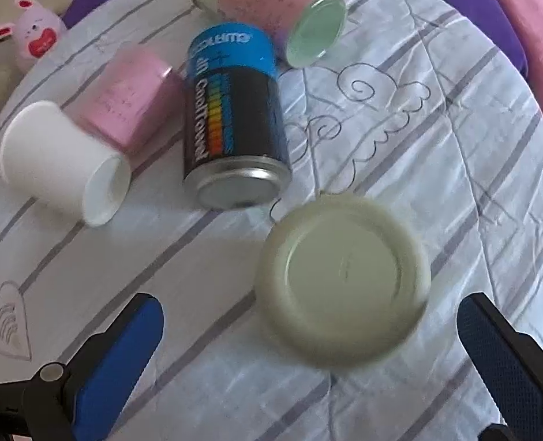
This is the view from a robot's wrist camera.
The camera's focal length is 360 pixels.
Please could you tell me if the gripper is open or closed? The gripper is open, with its two fingers spread wide apart.
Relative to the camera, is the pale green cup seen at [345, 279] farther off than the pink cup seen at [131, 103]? No
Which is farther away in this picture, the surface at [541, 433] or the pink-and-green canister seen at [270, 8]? The pink-and-green canister seen at [270, 8]
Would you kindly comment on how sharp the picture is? The picture is rather soft and slightly blurry, with smeared-looking edges.
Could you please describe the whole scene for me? Several cylindrical items, including a white cup, a pink object and a can with colourful markings, lie on a pale quilted cloth with grey stripes and doodle-like outlines. A round, pale green object sits by itself nearer the gripper. Dark gripper fingers with blue-grey pads reach in from the two lower corners.
